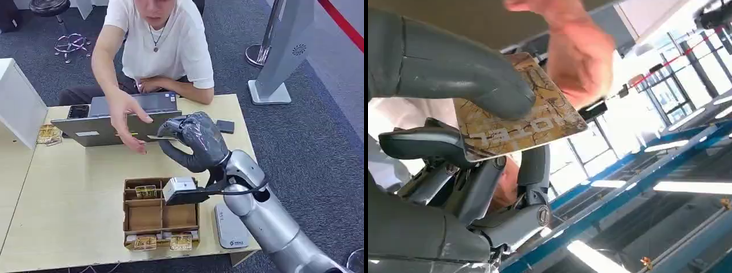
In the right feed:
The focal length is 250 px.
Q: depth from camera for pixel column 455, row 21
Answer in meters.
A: 0.311 meters
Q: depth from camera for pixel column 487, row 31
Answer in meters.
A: 0.307 meters
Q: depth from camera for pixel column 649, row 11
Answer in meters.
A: 0.599 meters
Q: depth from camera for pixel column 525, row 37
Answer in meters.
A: 0.306 meters
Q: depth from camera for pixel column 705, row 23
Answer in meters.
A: 0.676 meters
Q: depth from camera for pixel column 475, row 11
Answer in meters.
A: 0.319 meters
